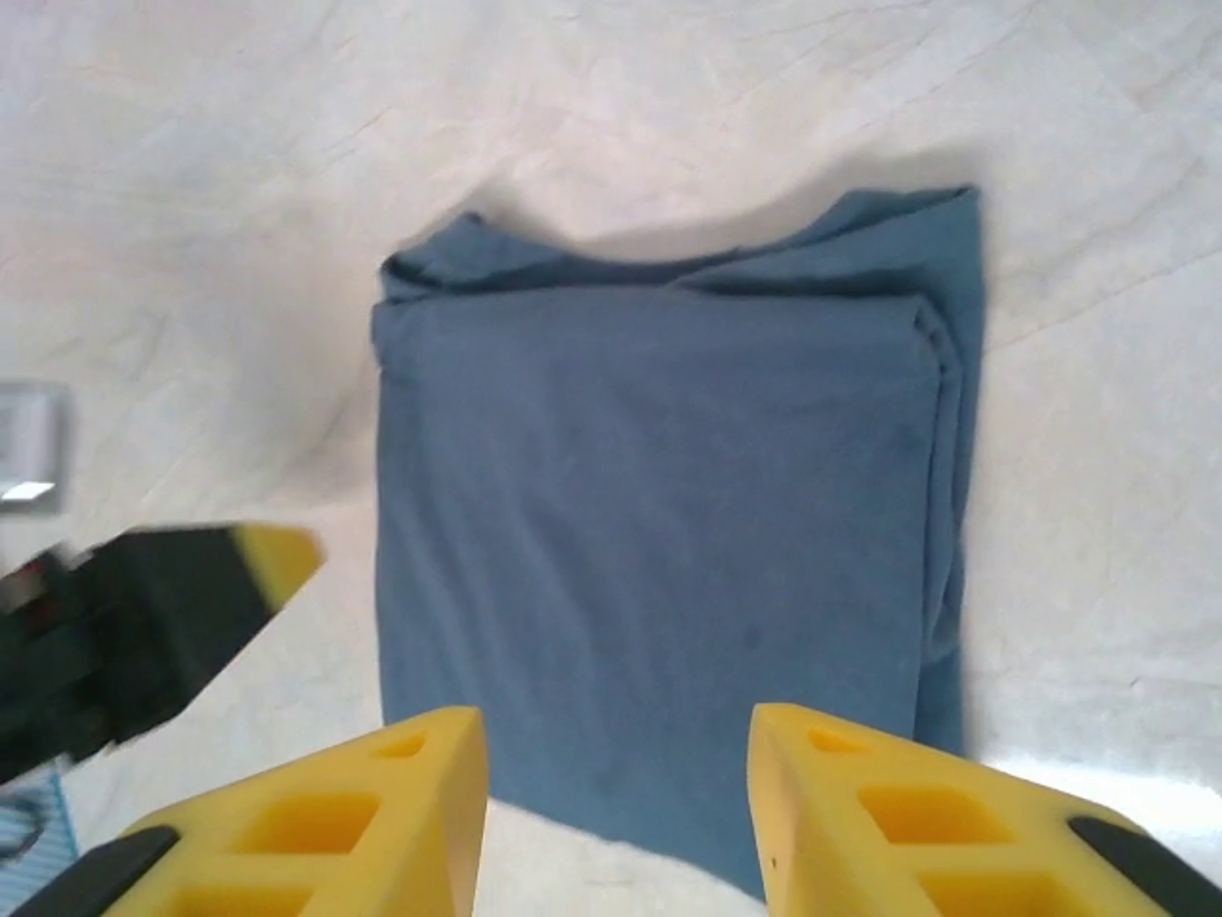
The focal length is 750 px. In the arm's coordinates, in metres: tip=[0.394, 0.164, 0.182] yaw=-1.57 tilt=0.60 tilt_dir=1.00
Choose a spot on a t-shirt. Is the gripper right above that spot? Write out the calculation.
T-shirt: pixel (659, 497)
Where the gripper would land: (876, 503)
Gap right in the image: about -0.073 m
Gap up in the image: about -0.004 m
Image right, in the arm's axes = (cos(yaw), sin(yaw)) = (cos(-1.57), sin(-1.57)) = (0.001, -1.000)
Image up, in the arm's axes = (-sin(yaw), cos(yaw)) = (1.000, 0.001)
Move = gap right * image right + gap up * image up = -0.073 * (0.001, -1.000) + (-0.004) * (1.000, 0.001) = (-0.004, 0.073) m
Target = tip + move = (0.394, 0.164) + (-0.004, 0.073) = (0.390, 0.237) m
Distance to move = sqrt((-0.004)^2 + 0.073^2) = 0.073 m
Lined up (within 0.02 m)? 0.073 >= 0.02, so no
